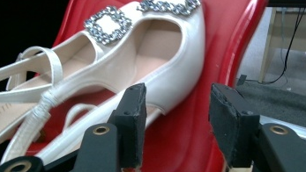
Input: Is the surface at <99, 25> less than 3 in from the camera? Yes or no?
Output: No.
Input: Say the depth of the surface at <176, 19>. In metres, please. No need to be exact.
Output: Looks like 0.18 m.
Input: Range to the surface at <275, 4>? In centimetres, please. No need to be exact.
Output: 79 cm.
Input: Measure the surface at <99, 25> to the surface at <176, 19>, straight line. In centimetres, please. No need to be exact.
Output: Approximately 8 cm.
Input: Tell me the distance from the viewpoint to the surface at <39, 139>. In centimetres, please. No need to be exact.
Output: Around 24 cm.
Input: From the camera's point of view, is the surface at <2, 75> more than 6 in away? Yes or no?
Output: Yes.
